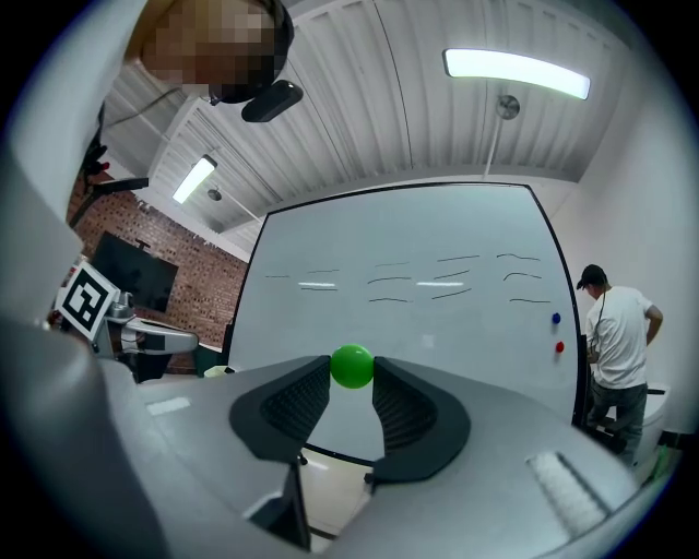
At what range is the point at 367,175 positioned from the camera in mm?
1530

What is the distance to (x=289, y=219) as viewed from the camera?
2.085ft

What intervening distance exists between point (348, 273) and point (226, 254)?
3.38m

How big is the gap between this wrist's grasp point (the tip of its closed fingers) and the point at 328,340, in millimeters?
321

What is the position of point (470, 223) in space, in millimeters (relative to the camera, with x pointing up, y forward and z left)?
(151, 388, -329)

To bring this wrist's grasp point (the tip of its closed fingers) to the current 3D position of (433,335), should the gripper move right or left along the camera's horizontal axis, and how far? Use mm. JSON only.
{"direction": "right", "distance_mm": 186}

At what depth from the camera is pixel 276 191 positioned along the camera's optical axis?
1.85 m

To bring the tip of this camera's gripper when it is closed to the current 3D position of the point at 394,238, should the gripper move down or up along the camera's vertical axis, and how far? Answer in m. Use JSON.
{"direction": "up", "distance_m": 0.163}

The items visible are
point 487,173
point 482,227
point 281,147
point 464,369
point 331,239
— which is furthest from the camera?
point 281,147

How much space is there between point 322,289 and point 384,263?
0.19m

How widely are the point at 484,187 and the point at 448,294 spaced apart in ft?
1.29

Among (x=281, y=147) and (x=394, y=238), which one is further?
(x=281, y=147)

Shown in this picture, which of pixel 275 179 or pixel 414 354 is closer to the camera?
pixel 414 354

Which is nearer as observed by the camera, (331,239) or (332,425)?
(332,425)

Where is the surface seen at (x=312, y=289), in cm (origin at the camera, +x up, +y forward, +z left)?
(-3.6, 47.6, 11.1)

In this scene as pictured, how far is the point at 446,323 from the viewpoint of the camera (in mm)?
329

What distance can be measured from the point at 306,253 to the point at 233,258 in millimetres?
3267

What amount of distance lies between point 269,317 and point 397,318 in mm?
389

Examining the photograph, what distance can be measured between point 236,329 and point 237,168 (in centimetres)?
197.2

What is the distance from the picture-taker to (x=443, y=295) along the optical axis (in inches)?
13.84

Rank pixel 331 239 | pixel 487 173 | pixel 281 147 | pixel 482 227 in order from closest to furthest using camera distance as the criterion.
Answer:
pixel 482 227
pixel 331 239
pixel 487 173
pixel 281 147

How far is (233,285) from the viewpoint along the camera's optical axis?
9.607 feet

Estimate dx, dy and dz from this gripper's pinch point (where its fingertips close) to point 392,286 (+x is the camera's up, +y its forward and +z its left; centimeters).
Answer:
(3.1, 29.6, -11.0)

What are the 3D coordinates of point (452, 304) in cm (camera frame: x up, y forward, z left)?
(-6.0, 33.8, -23.0)

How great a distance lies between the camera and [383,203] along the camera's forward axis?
51.0 cm

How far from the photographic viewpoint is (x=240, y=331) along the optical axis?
511 millimetres

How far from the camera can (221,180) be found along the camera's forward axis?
5.336 feet
